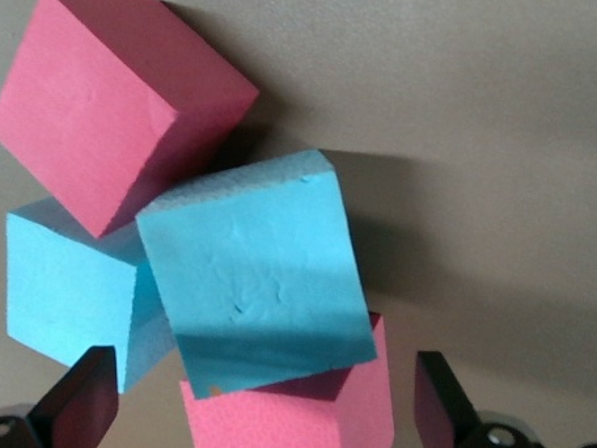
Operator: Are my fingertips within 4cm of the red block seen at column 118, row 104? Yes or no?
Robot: no
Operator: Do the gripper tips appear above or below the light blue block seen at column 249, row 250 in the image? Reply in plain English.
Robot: The gripper tips appear below the light blue block seen at column 249, row 250 in the image.
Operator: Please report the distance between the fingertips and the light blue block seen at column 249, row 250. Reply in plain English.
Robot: The light blue block seen at column 249, row 250 lies roughly 1.8in from the fingertips.
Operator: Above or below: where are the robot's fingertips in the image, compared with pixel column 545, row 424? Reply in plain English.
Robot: The robot's fingertips appear above pixel column 545, row 424 in the image.
